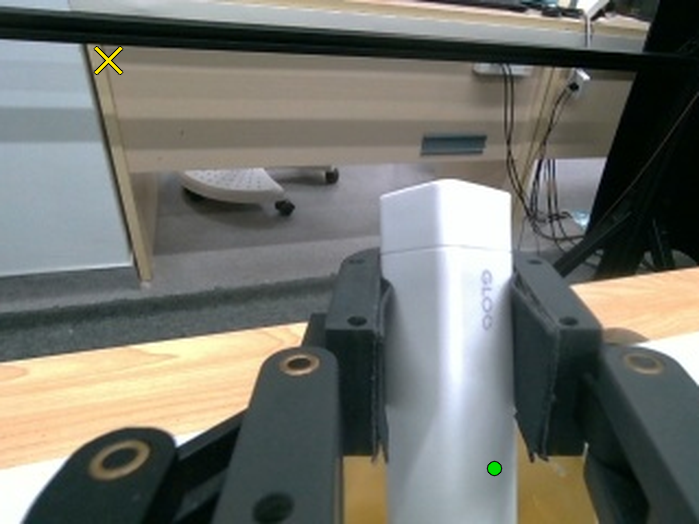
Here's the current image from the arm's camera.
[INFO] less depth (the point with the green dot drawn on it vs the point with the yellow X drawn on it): the point with the green dot drawn on it
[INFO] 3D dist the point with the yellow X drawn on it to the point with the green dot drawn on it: 48.0 inches
